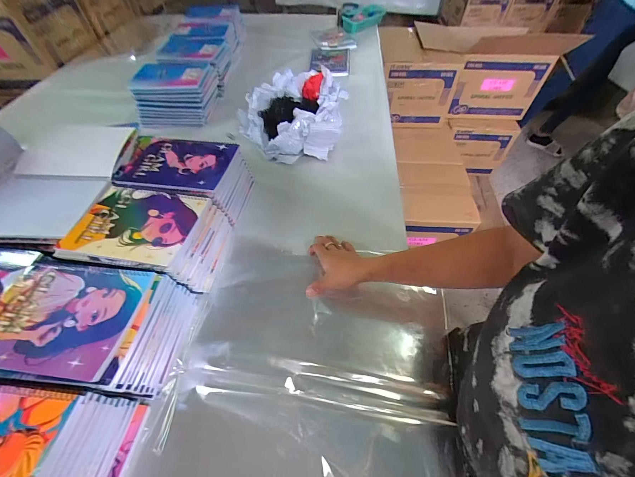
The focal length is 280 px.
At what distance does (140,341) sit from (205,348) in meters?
0.102

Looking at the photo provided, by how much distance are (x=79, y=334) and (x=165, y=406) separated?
5.87 inches

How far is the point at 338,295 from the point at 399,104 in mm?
1091

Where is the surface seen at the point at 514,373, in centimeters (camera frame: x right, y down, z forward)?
(15.8, 10.8, 22.7)

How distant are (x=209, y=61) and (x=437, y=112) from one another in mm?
990

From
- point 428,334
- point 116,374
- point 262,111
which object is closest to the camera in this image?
point 116,374

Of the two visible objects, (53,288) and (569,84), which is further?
(569,84)

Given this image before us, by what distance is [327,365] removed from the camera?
16.80 inches

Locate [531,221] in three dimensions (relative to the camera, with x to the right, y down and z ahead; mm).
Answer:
(213, -16, 281)

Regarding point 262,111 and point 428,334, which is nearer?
point 428,334

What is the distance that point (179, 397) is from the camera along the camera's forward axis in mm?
404

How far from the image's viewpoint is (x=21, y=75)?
1107 mm

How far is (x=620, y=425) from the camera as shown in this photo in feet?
0.524

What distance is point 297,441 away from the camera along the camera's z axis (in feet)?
1.241

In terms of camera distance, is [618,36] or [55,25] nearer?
[55,25]

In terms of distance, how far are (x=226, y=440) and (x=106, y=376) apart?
0.571 ft

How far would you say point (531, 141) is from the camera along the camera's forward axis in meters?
1.950

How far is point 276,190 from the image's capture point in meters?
0.696

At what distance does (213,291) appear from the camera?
514 mm

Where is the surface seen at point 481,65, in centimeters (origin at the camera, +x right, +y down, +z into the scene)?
(69.1, -72.7, 119.2)

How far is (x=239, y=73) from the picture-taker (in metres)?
1.071

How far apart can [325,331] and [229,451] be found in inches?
8.09

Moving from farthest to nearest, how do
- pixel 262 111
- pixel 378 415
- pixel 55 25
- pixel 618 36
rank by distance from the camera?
pixel 618 36 → pixel 55 25 → pixel 262 111 → pixel 378 415
